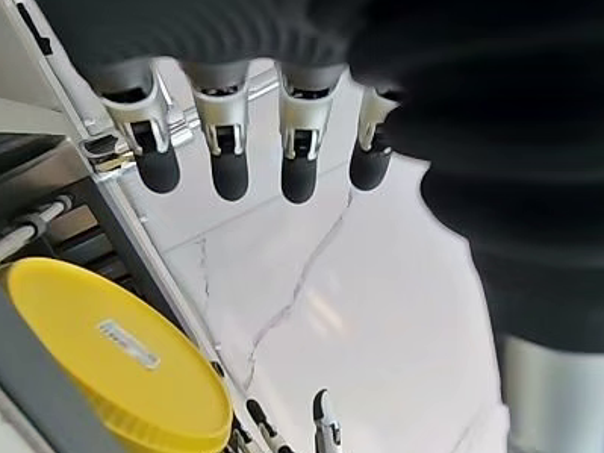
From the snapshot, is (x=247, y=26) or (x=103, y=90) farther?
(x=103, y=90)

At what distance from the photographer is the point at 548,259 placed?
0.086m

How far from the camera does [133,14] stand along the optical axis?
104 mm

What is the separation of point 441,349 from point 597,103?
2.547 ft

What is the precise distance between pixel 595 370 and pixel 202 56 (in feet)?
0.361

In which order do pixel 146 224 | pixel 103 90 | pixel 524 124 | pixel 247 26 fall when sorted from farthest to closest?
pixel 146 224 > pixel 103 90 > pixel 247 26 > pixel 524 124

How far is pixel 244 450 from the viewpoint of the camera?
1.189 feet

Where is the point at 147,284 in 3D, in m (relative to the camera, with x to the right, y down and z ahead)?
(-0.159, 0.059, 0.479)

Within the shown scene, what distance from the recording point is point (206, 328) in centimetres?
68.0

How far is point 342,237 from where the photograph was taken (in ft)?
2.324

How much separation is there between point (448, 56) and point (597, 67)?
21mm

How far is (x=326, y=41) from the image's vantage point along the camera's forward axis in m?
0.101

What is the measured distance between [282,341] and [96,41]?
0.640m

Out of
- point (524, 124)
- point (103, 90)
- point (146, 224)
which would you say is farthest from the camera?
point (146, 224)

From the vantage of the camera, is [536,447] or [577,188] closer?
[577,188]

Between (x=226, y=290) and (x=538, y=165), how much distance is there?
0.625 m

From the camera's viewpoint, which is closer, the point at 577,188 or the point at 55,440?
the point at 577,188

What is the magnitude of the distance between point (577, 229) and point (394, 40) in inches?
1.75

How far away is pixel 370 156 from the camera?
0.203 metres

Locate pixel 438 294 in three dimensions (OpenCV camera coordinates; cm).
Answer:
(22.1, 11.1, 76.7)

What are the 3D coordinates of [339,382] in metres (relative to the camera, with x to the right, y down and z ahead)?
(0.061, 0.257, 0.753)

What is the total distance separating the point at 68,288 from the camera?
334 mm

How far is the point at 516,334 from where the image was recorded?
0.100m
